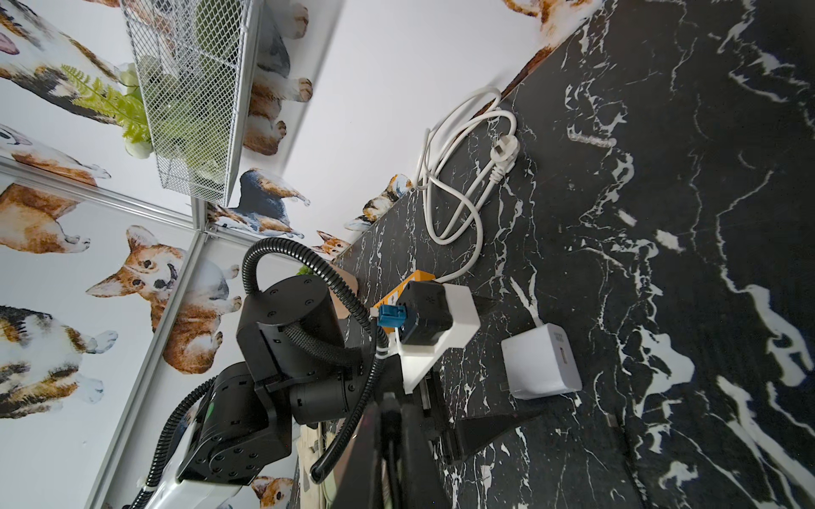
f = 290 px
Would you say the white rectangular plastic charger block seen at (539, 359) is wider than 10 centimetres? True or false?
false
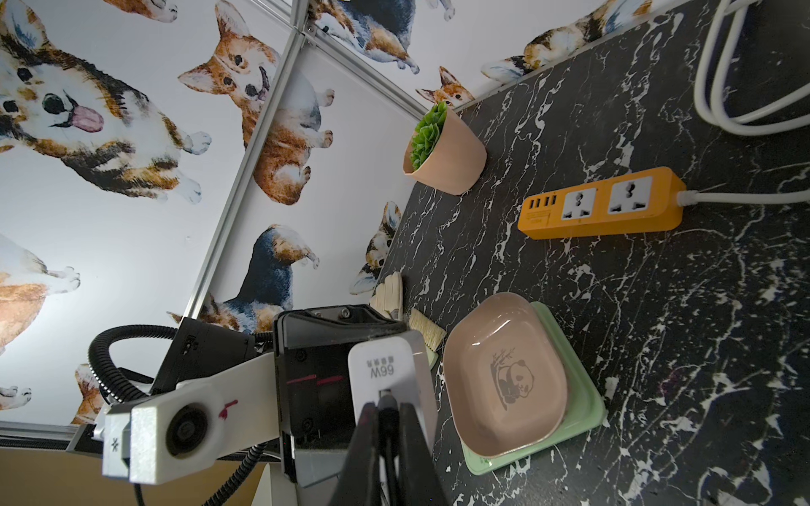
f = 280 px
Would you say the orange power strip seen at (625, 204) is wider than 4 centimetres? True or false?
true
